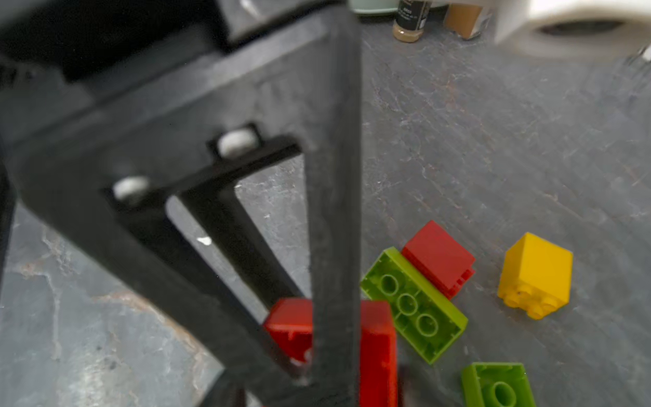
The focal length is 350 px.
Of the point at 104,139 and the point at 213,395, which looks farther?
the point at 213,395

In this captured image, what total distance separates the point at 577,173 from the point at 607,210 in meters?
0.04

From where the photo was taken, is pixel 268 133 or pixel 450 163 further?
pixel 450 163

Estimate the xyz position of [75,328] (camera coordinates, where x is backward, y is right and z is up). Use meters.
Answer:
(-0.226, -0.163, -0.075)

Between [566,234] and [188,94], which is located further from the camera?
[566,234]

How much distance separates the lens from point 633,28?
0.215 feet

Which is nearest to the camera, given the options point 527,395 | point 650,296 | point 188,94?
point 188,94

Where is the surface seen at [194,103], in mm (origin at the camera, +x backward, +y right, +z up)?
(-50, -19, 14)

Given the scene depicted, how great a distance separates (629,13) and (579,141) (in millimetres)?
365

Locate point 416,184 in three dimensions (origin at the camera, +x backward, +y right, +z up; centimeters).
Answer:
(-31.2, 8.0, 1.6)

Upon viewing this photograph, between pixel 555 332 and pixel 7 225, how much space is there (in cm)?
40.7

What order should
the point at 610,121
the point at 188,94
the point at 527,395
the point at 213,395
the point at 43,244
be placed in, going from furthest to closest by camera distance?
the point at 610,121 → the point at 43,244 → the point at 527,395 → the point at 213,395 → the point at 188,94

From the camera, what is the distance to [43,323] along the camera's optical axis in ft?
0.74

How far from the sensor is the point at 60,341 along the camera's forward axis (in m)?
0.22

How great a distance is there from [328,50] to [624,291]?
0.33m

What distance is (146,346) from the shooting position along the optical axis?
0.738 feet

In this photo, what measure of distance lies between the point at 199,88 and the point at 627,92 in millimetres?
529

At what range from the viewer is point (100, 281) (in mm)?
243

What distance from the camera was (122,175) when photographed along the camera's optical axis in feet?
0.18

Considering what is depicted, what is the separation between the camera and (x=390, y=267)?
9.54 inches

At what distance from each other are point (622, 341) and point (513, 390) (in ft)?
0.34

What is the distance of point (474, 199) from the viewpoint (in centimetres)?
31.0

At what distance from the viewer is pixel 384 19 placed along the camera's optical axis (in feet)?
1.48
